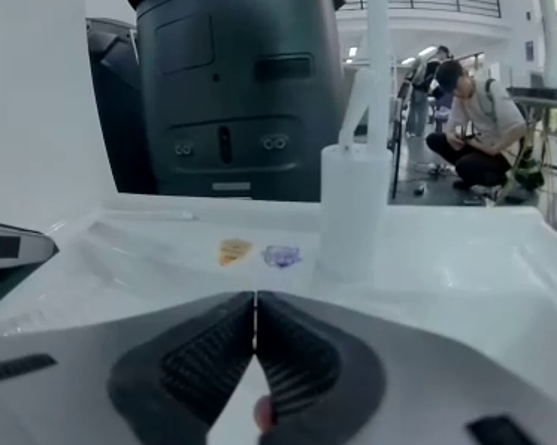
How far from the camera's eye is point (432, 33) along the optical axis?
11.485ft

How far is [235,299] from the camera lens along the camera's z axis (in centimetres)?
10.3

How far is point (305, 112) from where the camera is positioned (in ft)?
1.43

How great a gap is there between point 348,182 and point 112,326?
0.16 meters

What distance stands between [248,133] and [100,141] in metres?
0.32

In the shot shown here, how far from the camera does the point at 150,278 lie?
0.26m

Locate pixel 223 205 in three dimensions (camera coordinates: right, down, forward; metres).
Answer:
(-0.075, -0.022, 0.302)

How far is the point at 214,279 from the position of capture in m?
0.23

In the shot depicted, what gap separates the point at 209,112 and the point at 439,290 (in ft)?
1.65

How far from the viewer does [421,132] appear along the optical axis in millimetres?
3154

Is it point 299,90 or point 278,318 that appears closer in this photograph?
point 278,318

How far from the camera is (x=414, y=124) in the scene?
312.2 centimetres

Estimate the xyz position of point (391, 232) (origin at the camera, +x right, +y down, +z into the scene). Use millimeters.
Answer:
(123, 13, 238)

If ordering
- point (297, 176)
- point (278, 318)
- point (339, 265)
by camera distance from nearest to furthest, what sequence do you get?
point (278, 318)
point (339, 265)
point (297, 176)

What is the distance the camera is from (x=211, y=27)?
0.35 m

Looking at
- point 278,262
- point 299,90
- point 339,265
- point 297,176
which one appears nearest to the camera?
point 339,265

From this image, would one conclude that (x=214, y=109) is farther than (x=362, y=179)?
Yes

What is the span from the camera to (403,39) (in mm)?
3771

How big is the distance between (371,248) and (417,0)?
6346 millimetres

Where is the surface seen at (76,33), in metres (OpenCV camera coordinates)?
(-0.378, -0.335, 0.230)

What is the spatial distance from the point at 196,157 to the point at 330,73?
0.37 meters

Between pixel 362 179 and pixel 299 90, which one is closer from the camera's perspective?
pixel 362 179

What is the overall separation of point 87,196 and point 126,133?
50.0cm
